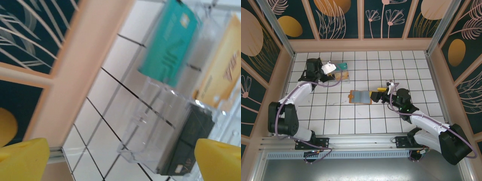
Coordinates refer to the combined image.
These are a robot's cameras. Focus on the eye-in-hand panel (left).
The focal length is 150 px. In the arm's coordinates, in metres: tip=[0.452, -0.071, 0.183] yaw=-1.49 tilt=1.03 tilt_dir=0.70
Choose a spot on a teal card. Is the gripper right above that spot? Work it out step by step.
Teal card: at (169, 42)
Spot straight below the gripper: (188, 142)
Error right in the picture ≈ 0.009 m (measured in the arm's xy plane; from this camera angle, the point appears left of the landing spot)
Error up in the picture ≈ 0.108 m
Picture right, in the arm's axes = (cos(yaw), sin(yaw)) = (cos(-1.49), sin(-1.49)) = (0.081, -0.997)
Picture up, in the arm's axes = (-sin(yaw), cos(yaw)) = (0.997, 0.081)
Move = error right × picture right + error up × picture up = 0.009 × (0.081, -0.997) + 0.108 × (0.997, 0.081) = (0.108, 0.000) m
New position = tip + move = (0.452, -0.071) + (0.108, 0.000) = (0.560, -0.071) m
Length of the move = √(0.108² + 0.000²) = 0.108 m
Lined up (within 0.02 m)? 0.108 ≥ 0.02, so no
